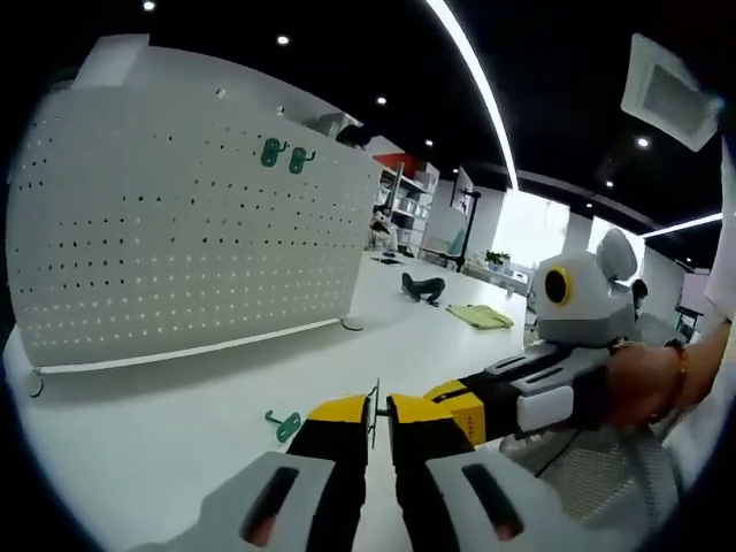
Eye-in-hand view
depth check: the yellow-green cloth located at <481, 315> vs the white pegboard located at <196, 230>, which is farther the yellow-green cloth
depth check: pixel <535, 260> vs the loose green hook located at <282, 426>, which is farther pixel <535, 260>
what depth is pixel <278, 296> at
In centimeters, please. roughly 40.9 cm
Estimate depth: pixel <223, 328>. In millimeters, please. roughly 335 mm
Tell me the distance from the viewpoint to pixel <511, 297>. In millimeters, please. roughly 1407 mm
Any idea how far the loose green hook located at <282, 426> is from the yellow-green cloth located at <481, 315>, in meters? roughly 0.792 m
